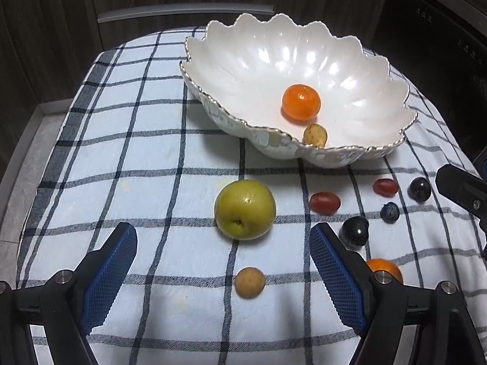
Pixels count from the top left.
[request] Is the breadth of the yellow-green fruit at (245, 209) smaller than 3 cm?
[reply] no
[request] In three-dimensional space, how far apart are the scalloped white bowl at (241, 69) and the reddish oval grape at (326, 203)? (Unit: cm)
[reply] 22.1 cm
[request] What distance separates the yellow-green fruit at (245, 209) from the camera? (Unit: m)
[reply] 0.176 m
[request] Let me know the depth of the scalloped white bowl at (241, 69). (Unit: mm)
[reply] 342 mm
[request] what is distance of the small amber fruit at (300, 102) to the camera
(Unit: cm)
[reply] 26.5 cm
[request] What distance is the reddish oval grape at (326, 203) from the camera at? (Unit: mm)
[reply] 212 mm
